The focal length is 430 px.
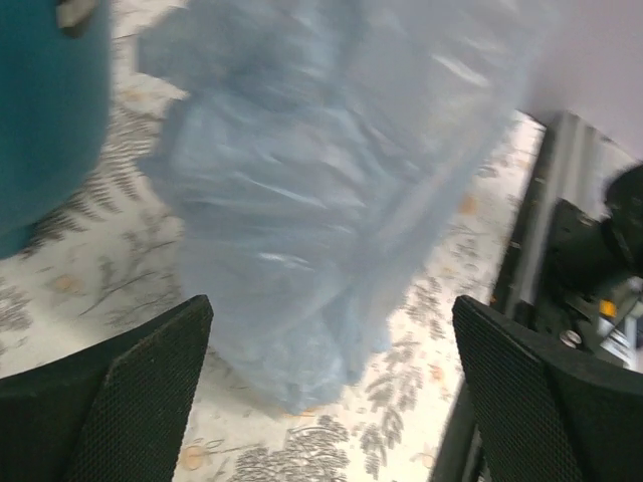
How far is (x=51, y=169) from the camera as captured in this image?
237mm

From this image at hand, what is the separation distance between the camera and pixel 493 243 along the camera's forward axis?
42.5cm

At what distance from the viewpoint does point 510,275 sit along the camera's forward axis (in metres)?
0.415

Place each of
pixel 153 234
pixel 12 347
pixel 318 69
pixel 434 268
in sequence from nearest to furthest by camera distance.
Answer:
pixel 318 69, pixel 12 347, pixel 153 234, pixel 434 268

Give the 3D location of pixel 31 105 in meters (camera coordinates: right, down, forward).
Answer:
(-0.128, -0.060, 0.195)

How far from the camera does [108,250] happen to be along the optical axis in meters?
0.297

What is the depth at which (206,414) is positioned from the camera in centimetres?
26.4

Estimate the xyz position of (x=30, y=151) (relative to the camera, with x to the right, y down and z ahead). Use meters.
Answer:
(-0.141, -0.044, 0.214)

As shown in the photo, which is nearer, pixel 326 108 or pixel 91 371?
pixel 91 371

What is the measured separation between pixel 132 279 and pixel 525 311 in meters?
0.330

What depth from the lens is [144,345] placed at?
10.0 cm

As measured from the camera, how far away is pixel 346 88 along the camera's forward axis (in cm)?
15.1

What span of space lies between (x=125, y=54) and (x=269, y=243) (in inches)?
12.47

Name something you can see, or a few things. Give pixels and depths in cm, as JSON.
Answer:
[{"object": "bag", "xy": [313, 222], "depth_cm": 17.0}]

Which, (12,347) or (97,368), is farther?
(12,347)

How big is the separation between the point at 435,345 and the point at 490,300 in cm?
8.4

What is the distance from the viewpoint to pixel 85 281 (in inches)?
11.11

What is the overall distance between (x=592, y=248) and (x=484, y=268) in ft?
0.318
